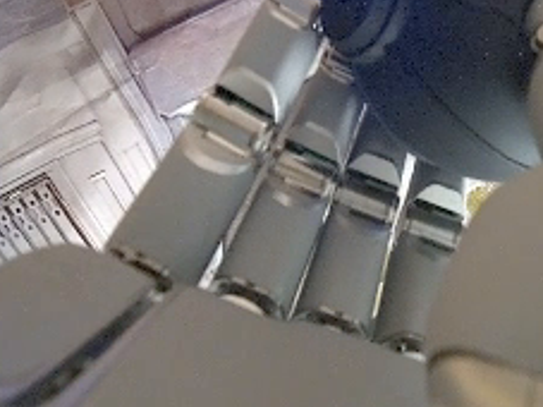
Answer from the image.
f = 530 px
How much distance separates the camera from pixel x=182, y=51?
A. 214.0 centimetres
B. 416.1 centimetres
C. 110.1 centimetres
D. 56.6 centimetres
D
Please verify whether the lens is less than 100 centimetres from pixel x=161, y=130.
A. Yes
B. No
A
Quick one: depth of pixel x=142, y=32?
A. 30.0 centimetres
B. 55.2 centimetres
B
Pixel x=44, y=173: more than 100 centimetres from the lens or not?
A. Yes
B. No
B
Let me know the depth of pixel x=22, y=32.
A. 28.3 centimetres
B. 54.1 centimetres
B
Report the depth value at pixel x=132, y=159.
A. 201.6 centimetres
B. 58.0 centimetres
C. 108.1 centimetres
B
